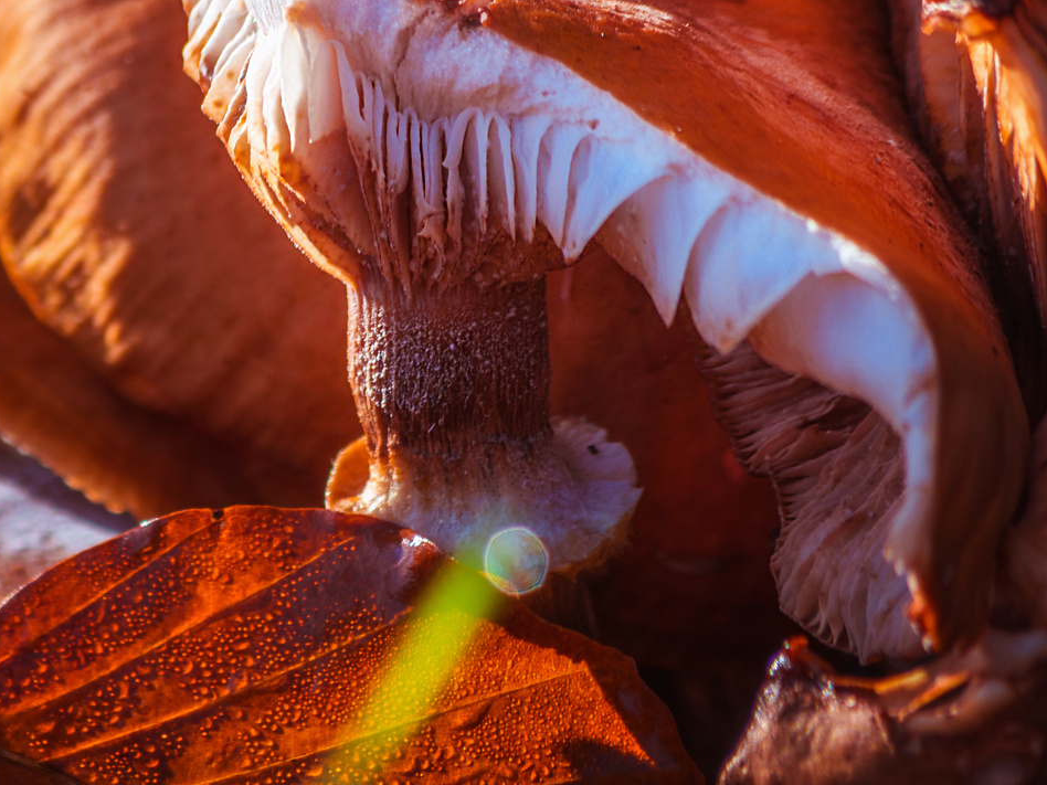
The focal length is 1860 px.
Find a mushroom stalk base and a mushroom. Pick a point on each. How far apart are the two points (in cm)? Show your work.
Mushroom stalk base: at (474, 427), depth ≈ 11.7 cm
Mushroom: at (194, 222), depth ≈ 13.2 cm
Gap across the image ≈ 2.2 cm
Depth gap = 13.2 - 11.7 = 1.5 cm
Total distance = √(gap across the image² + depth gap²) = √(2.2² + 1.5²) = 2.7 cm
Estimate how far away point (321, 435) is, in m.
0.13
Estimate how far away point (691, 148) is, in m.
0.10
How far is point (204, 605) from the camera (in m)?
0.11
